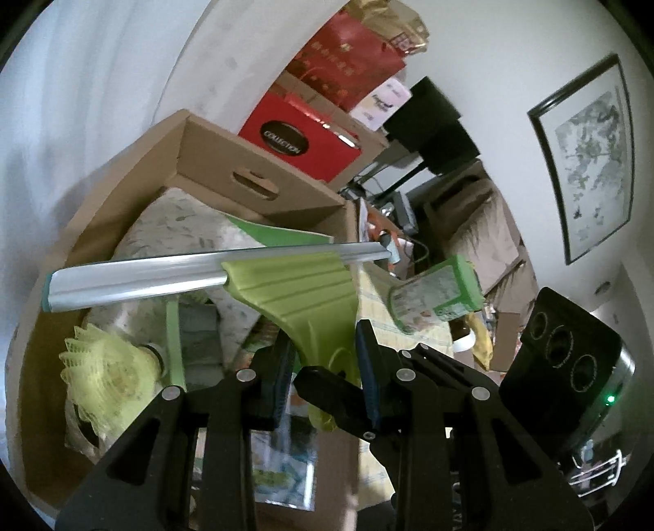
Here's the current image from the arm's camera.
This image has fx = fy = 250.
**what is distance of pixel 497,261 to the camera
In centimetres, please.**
about 108.6 cm

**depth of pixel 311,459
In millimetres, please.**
about 160 mm

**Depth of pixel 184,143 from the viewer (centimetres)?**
about 22.4 cm

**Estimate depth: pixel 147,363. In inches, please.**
about 4.6 in

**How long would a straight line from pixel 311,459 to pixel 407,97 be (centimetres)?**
about 73.9 cm

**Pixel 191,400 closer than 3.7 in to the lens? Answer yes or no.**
yes

